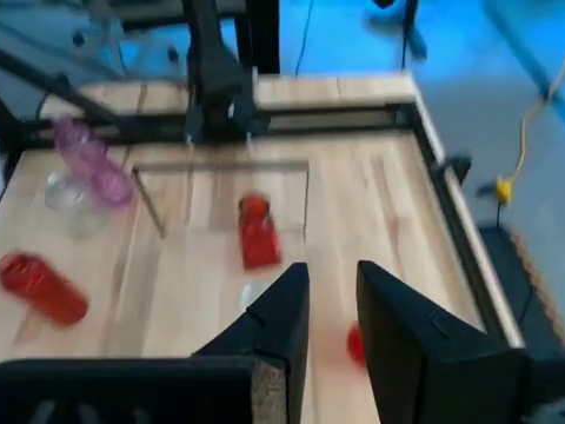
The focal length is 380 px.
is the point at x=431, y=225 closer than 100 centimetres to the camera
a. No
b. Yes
b
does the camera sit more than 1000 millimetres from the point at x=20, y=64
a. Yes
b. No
b
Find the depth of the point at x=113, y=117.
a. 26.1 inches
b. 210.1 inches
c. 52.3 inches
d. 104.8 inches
a
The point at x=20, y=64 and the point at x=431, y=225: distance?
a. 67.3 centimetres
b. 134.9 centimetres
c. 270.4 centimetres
a
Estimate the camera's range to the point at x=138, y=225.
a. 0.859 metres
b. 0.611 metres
b
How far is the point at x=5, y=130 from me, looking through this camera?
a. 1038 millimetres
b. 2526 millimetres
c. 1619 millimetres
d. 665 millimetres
d
